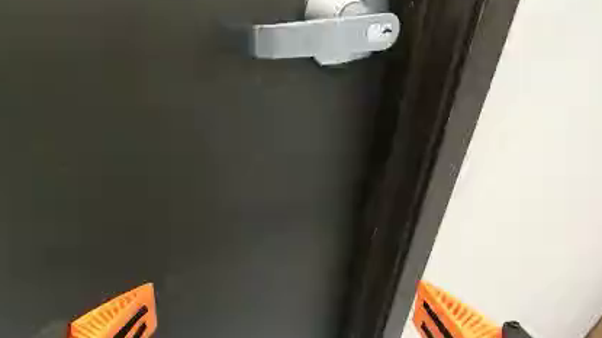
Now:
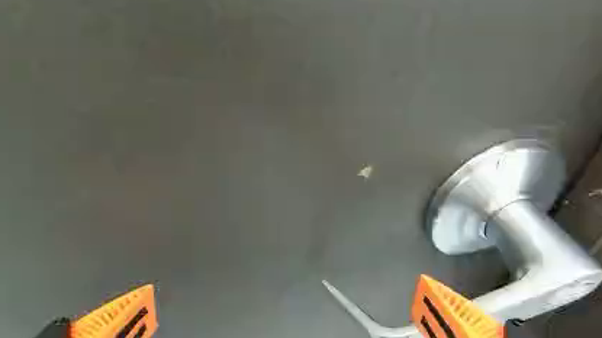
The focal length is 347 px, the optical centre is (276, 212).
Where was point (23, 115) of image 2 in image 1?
out of view
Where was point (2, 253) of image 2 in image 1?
[3, 22]
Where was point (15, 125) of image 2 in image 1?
out of view
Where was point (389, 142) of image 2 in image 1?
out of view
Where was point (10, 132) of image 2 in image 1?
out of view
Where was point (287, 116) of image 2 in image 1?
out of view
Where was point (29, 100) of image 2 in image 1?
out of view
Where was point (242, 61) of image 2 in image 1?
out of view
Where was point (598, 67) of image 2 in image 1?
out of view
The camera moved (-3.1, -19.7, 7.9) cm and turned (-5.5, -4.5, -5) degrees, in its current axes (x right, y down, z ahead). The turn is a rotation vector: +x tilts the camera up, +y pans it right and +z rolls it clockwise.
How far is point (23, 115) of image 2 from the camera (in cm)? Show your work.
In image 1: out of view, so can't triangulate
Depth by eye ~ 13.1 cm
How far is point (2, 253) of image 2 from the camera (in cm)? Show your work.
In image 1: (3, 22)
Lens distortion: small
With the camera's turn undone = (3, 22) rotated by (5.5, 4.5, 5) degrees = (48, -34)
Disparity in y = -34 - 253 = -287 px
Pixels from centre = -34 - 212 = -246 px
Depth = (focal length * move down - pixels from centre * move ahead) / disparity = (347 * (-19.7) - (-246) * 7.9) / (-287) = (-6835.9 - (-1943.4)) / (-287) = -4892.5 / (-287) = 17.0 cm
